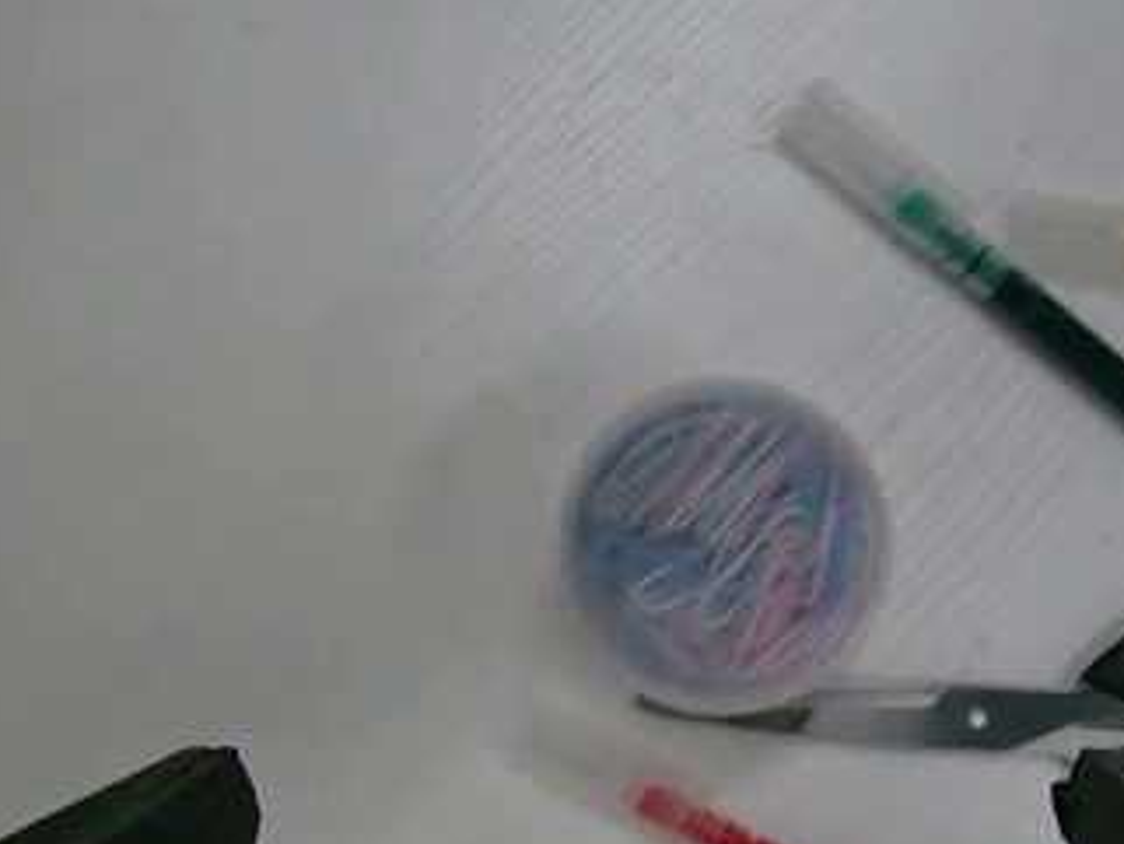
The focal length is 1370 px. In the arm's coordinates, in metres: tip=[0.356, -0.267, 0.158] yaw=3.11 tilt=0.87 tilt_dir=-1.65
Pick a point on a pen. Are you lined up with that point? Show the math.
Pen: pixel (828, 134)
Going straight down, the gripper lands at: (654, 702)
Gap right in the image: about 0.037 m
Gap up in the image: about 0.113 m
Image right, in the arm's axes = (cos(yaw), sin(yaw)) = (cos(3.11), sin(3.11)) = (-1.000, 0.032)
Image up, in the arm's axes = (-sin(yaw), cos(yaw)) = (-0.032, -1.000)
Move = gap right * image right + gap up * image up = 0.037 * (-1.000, 0.032) + 0.113 * (-0.032, -1.000) = (-0.041, -0.112) m
Target = tip + move = (0.356, -0.267) + (-0.041, -0.112) = (0.315, -0.379) m
Distance to move = sqrt((-0.041)^2 + (-0.112)^2) = 0.119 m
Lined up (within 0.02 m)? 0.119 >= 0.02, so no
